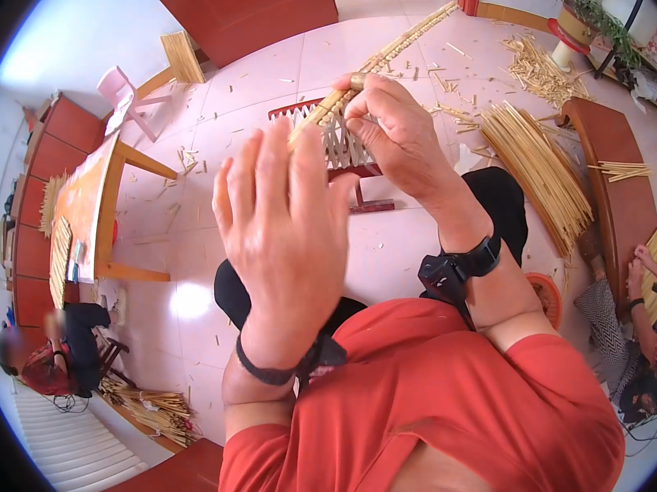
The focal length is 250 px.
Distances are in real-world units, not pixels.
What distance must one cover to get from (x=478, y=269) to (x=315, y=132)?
0.714 feet

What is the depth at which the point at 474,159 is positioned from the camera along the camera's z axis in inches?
29.83

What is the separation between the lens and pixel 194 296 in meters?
1.052

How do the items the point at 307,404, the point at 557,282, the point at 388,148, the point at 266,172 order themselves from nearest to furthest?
the point at 266,172 < the point at 388,148 < the point at 307,404 < the point at 557,282

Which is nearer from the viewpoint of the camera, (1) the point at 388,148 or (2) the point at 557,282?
(1) the point at 388,148

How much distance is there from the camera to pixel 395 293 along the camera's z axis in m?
0.793

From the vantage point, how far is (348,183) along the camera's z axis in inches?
7.18

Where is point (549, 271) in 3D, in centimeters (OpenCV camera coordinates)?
(78.5, 10.5, 64.4)

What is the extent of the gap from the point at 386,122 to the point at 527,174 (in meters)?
0.818

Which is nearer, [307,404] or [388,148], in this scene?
[388,148]

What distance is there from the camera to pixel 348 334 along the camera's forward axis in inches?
15.62

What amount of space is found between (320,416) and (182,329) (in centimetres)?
102.0

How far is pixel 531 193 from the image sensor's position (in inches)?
25.99

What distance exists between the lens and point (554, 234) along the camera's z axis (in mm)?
629

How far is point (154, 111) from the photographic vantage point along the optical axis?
1262mm

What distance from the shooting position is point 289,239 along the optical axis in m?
0.138

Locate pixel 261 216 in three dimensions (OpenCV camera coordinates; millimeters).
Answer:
(-39, -17, 143)

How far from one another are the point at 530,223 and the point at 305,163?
0.904 metres

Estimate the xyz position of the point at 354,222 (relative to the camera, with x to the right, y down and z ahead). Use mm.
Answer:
(85, -74, 807)

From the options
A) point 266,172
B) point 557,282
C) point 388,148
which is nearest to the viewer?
point 266,172

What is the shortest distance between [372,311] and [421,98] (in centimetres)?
87.2

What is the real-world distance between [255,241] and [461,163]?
85.3 centimetres

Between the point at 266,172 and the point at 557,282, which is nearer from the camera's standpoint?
the point at 266,172
